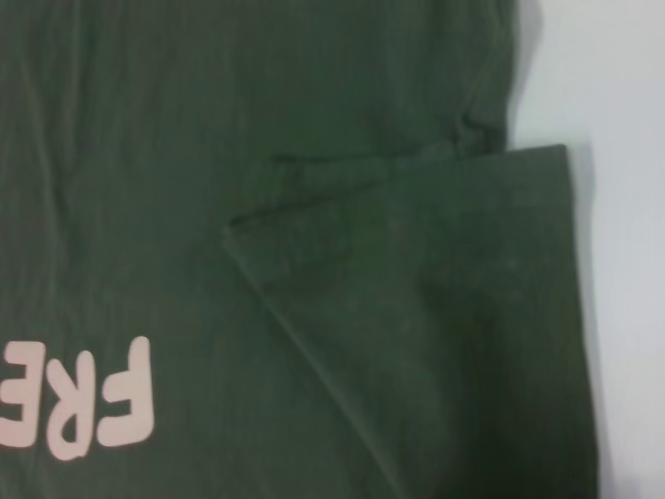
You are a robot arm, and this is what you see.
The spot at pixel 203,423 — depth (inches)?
10.3 in.
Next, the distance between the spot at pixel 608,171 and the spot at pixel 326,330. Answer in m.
0.110 m.
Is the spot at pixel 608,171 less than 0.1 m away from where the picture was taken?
No.
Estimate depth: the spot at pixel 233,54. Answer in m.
0.300 m.
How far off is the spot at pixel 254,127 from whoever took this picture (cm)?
28.3 cm.
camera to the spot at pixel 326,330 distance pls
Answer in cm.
23.3 cm.
